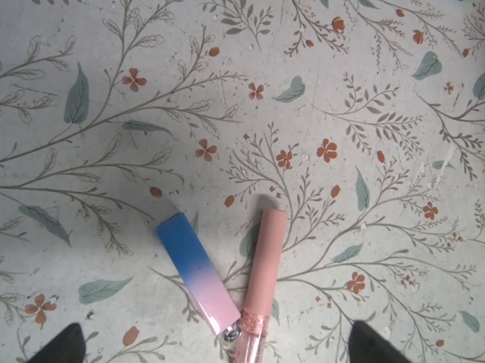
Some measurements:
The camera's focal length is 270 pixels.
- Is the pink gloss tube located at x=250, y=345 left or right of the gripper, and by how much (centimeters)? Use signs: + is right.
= 2.3
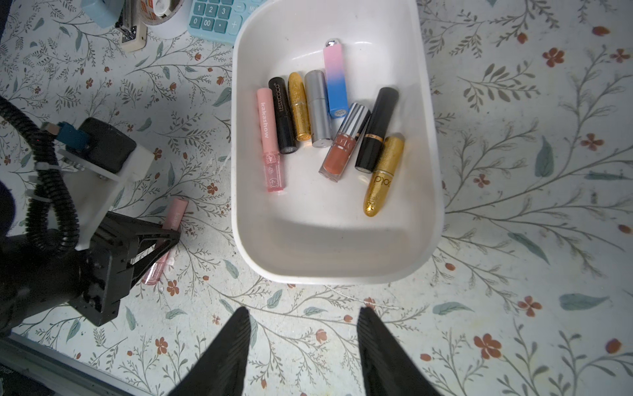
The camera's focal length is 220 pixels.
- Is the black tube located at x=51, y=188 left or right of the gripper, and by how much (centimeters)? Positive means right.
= -17.2
